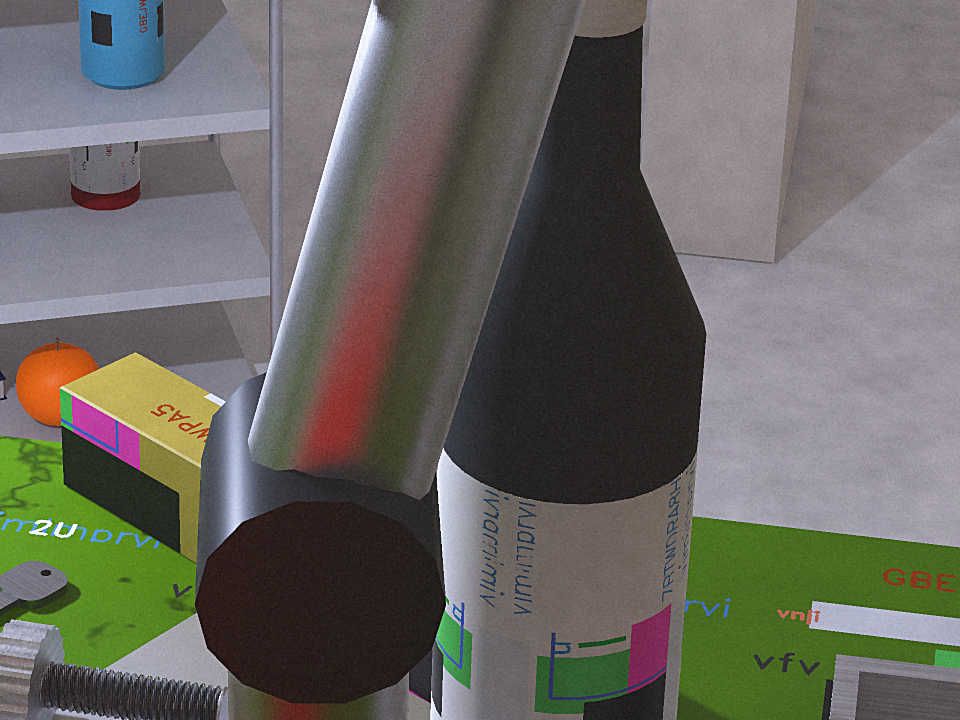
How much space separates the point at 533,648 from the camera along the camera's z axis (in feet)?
2.99

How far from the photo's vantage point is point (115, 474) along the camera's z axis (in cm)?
113.5

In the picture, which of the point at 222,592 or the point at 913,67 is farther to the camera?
the point at 913,67

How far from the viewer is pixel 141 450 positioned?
1.12 m

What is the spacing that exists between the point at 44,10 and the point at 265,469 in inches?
68.00

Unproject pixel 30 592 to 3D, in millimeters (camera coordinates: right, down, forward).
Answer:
(-157, 81, 1096)

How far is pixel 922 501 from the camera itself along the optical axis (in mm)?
2425

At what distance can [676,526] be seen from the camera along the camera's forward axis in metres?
0.91

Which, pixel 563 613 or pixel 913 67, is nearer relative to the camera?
pixel 563 613

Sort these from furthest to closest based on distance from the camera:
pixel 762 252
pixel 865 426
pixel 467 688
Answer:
pixel 762 252
pixel 865 426
pixel 467 688

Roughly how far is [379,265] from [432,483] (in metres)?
0.09

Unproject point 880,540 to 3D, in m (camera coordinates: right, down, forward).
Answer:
(0.147, 0.066, 1.148)

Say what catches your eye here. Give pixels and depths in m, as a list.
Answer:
- bolt (89, 689): 1.013 m

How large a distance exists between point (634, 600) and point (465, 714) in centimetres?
6.8

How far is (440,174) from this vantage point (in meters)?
0.72

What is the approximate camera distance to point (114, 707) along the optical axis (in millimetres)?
1014

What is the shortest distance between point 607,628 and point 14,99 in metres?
1.47

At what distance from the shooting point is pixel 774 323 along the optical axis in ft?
8.72
